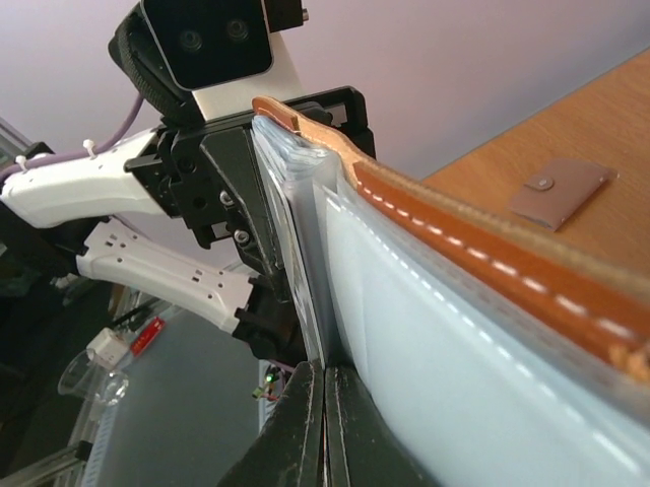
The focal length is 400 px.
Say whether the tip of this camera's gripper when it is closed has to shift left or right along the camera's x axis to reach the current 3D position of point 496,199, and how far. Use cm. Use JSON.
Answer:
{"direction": "right", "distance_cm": 25.4}

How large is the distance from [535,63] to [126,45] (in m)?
0.677

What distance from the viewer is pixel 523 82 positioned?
691 mm

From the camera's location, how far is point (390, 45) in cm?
62.4

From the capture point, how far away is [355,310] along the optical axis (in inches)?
3.38

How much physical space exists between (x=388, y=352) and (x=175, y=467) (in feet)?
2.088

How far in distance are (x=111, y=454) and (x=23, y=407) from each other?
2.720m

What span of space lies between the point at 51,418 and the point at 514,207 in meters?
2.874

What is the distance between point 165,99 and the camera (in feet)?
0.828

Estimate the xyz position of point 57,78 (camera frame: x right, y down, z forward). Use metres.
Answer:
(-0.401, -0.245, 0.597)

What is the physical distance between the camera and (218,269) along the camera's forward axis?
0.487 m

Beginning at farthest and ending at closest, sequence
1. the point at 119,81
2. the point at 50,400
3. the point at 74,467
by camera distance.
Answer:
the point at 50,400, the point at 74,467, the point at 119,81

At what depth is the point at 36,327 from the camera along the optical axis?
11.315 feet

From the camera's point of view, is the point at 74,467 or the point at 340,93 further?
the point at 74,467

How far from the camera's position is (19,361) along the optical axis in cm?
321.5

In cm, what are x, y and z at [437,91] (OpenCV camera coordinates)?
(19.7, -25.5, 68.1)

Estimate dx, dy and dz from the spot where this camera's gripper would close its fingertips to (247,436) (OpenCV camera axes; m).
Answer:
(-0.104, 0.237, 0.452)

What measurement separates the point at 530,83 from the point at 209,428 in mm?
778

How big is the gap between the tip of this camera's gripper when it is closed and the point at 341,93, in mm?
153

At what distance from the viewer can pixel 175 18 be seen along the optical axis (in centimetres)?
15.6

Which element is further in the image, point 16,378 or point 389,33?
point 16,378

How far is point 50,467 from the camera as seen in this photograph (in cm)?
72.2

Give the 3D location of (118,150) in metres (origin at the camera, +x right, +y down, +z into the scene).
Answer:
(-0.176, -0.078, 0.342)

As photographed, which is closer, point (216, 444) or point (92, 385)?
point (216, 444)

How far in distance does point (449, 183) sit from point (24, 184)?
1.870ft

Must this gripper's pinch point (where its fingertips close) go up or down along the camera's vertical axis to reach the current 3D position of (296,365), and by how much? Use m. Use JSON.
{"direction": "down", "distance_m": 0.133}

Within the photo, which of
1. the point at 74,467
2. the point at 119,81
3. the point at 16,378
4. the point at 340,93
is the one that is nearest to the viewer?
the point at 340,93
